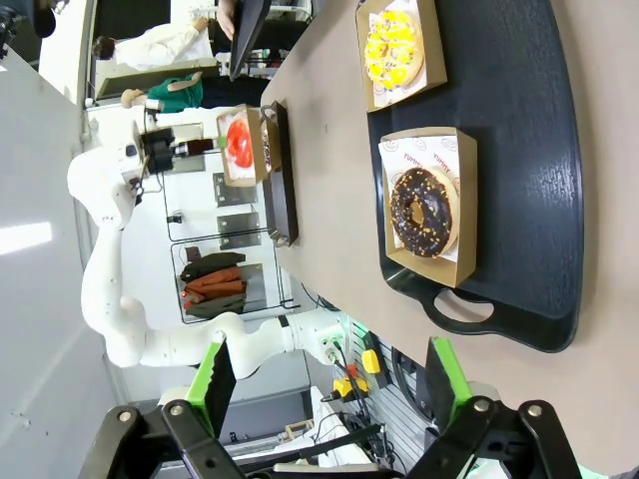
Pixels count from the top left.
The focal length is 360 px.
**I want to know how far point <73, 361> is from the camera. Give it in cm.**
279.9 centimetres

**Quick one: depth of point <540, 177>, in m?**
0.243 metres

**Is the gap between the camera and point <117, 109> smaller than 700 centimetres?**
yes

